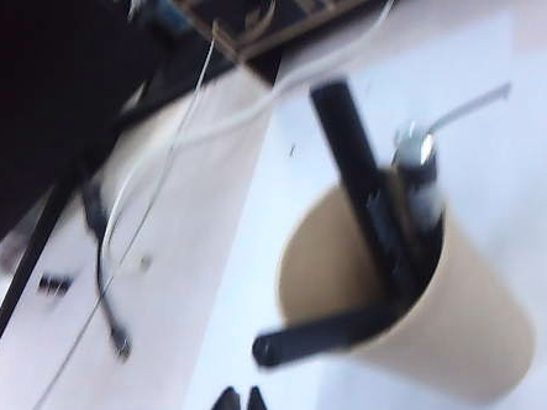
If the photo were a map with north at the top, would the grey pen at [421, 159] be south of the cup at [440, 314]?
no
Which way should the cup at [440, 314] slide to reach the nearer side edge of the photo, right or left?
right
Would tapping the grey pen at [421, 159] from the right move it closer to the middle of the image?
yes
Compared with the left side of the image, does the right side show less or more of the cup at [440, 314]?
more
